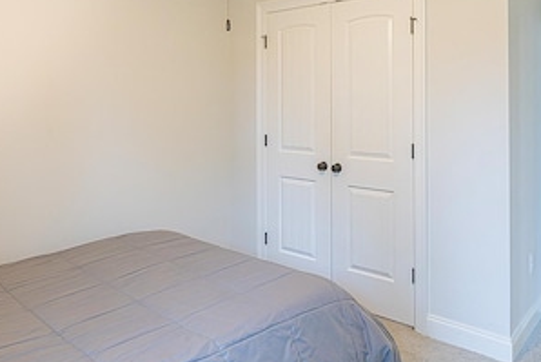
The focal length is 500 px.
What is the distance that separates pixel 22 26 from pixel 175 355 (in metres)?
2.13

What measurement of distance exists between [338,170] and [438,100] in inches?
32.9

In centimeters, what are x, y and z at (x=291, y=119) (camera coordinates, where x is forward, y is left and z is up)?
(354, -16, 46)

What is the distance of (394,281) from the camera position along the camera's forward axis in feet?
10.2

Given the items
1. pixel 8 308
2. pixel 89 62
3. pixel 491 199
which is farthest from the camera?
pixel 89 62

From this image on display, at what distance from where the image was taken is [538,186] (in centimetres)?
297

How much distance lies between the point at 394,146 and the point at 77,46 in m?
2.01

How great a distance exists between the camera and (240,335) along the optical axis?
67.7 inches

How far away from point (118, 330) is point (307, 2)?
2.41 m

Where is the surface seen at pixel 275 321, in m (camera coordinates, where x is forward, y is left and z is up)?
(1.84, -0.03, -0.49)

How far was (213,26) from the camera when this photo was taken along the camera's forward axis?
3.71 metres

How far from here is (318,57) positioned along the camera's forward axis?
3.29m

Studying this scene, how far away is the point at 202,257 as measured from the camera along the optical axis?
2427 mm

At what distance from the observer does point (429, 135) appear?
2801mm

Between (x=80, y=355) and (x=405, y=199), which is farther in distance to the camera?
(x=405, y=199)

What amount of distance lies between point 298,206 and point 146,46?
1525 millimetres

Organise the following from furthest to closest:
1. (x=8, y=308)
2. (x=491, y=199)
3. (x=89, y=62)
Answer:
(x=89, y=62) > (x=491, y=199) > (x=8, y=308)

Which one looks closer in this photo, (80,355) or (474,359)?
(80,355)

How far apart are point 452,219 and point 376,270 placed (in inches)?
25.7

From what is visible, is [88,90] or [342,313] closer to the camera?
[342,313]

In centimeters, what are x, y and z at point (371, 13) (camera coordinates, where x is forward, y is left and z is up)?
(296, -63, 105)

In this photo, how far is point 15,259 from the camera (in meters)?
2.91

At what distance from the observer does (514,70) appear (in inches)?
99.1
